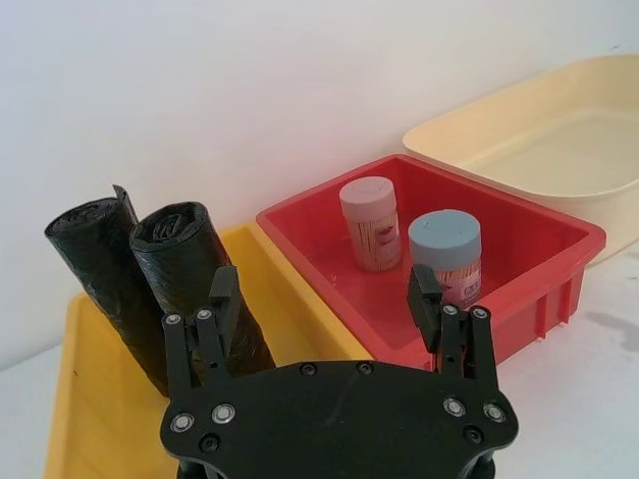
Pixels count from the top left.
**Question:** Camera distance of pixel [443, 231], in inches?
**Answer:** 11

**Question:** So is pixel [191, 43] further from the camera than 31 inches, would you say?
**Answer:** no

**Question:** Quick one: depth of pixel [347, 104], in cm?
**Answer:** 47

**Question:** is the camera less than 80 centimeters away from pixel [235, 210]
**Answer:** yes

